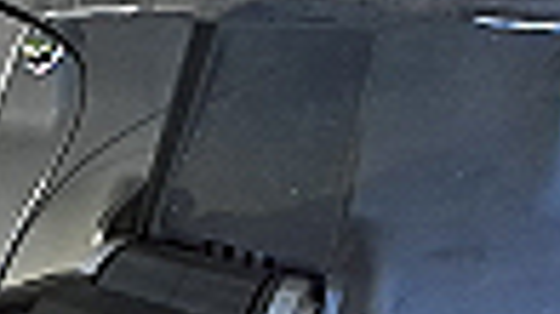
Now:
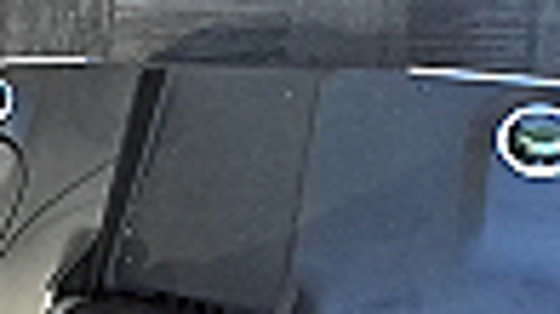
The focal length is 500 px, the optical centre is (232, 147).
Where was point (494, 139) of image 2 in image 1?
out of view
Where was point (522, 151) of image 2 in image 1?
out of view
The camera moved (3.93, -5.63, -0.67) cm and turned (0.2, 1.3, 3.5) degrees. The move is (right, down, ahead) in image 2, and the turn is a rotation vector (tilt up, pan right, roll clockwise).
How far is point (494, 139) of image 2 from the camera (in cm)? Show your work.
In image 1: out of view, so can't triangulate
Depth by eye ~ 38.4 cm
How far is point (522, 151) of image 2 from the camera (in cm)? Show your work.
In image 1: out of view, so can't triangulate
Depth by eye ~ 37.4 cm
